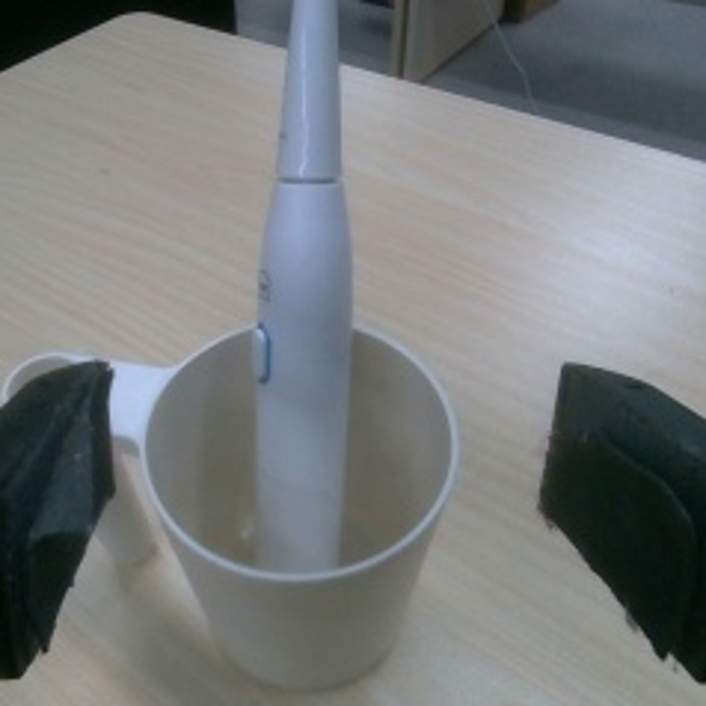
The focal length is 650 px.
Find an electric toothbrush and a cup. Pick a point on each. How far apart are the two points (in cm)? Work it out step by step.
Electric toothbrush: at (304, 298), depth ≈ 15.2 cm
Cup: at (301, 627), depth ≈ 15.6 cm
Gap across the image ≈ 8.0 cm
Depth gap = 15.6 − 15.2 = 0.4 cm
Straight-line distance = √(gap across the image² + depth gap²) = √(8.0² + 0.4²) = 8.0 cm
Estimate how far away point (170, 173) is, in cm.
40.9
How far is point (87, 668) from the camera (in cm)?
21.6
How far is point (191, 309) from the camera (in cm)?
32.7
